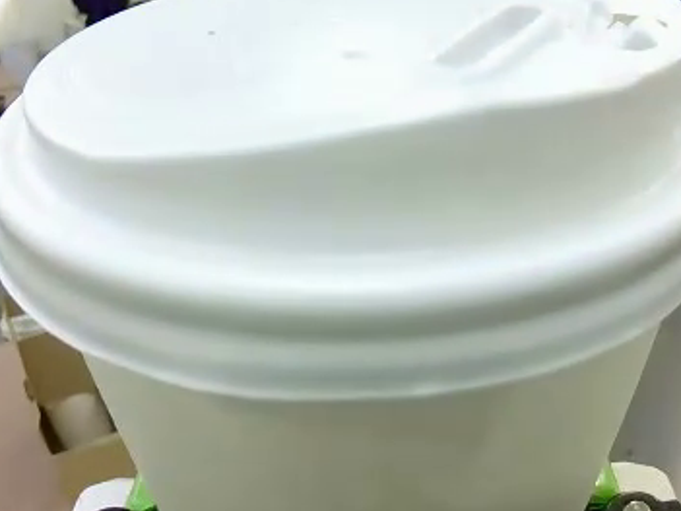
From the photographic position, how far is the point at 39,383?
0.659 metres

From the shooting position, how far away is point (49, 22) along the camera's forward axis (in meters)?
5.713

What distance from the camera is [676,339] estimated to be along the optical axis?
245.2 centimetres

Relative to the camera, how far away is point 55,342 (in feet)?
2.146

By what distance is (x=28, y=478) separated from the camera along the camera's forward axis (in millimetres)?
689
